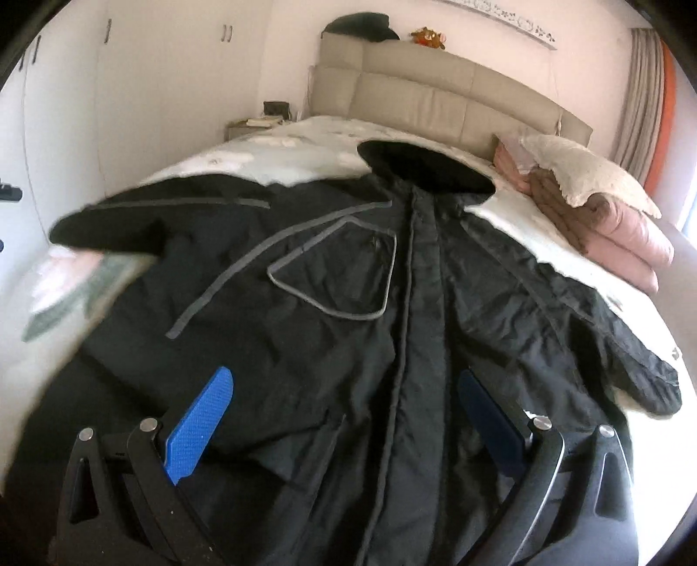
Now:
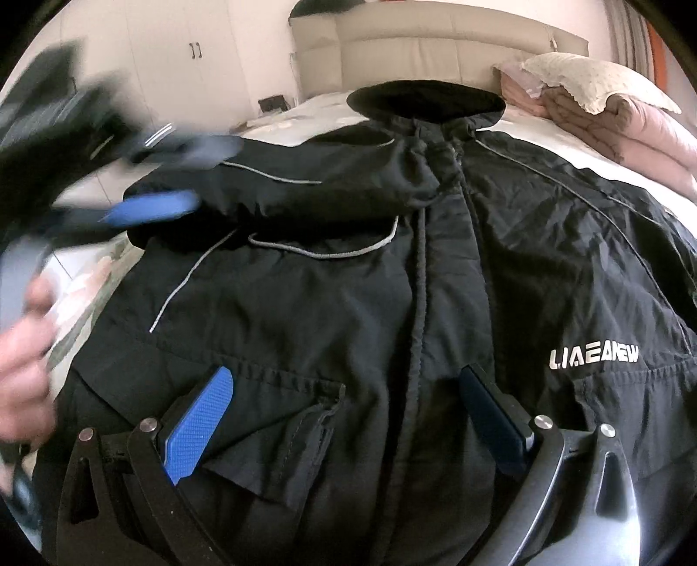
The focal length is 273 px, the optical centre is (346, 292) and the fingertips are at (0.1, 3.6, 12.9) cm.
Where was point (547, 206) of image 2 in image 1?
[503, 298]
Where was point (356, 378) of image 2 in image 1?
[354, 409]
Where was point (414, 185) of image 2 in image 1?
[404, 260]
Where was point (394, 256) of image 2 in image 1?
[383, 323]
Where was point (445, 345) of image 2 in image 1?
[416, 392]
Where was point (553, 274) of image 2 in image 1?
[493, 359]
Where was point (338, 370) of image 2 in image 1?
[339, 405]
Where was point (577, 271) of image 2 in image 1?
[510, 361]
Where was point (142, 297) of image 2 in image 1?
[162, 300]
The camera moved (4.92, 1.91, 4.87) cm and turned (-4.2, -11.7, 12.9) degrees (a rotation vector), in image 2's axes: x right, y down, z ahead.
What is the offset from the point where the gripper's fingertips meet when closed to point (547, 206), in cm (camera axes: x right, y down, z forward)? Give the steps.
In image 1: (503, 298)
Lens distortion: too large to triangulate
Depth: about 18.7 cm
Right of the camera: about 18.3 cm
Down from the camera: about -7.8 cm
Offset = (right, down, depth) - fingertips = (18.3, -7.8, 18.7) - (0.1, 3.6, 12.9) = (18.2, -11.4, 5.8) cm
Between the fingers? no
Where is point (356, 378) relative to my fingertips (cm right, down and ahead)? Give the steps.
In image 1: (354, 409)
Lens distortion: small
With the camera's turn undone = (354, 409) rotated by (4.2, 11.7, -12.9) degrees = (434, 379)
Disparity in x = 434 - 356 = 78 px
Pixels from centre = 434 - 346 = 88 px
Depth = (focal length * move right - pixels from centre * move ahead) / disparity = (273 * 4.92 - 88 * 4.87) / 78 = (1343.16 - 428.56) / 78 = 914.6 / 78 = 11.7 cm
Right of the camera = (x - centre x) * depth / focal length = (356 - 346) * 11.7 / 273 = 0.4 cm
Down from the camera = (y - centre y) * depth / focal length = (378 - 292) * 11.7 / 273 = 3.7 cm
Offset = (right, down, depth) - fingertips = (0.4, 3.7, 11.7) - (0.1, 3.6, 12.9) = (0.3, 0.1, -1.2) cm
Between the fingers? yes
